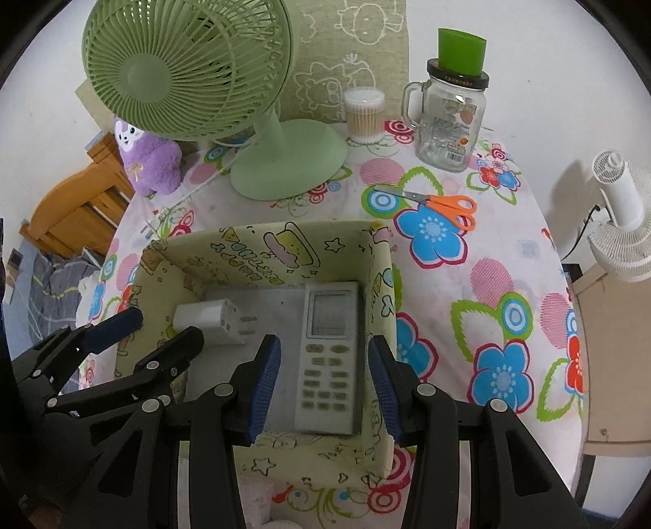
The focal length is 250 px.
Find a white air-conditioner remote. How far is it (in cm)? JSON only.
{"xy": [326, 388], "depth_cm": 17.7}
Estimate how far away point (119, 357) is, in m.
0.138
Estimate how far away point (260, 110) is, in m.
0.183
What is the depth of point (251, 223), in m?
0.296
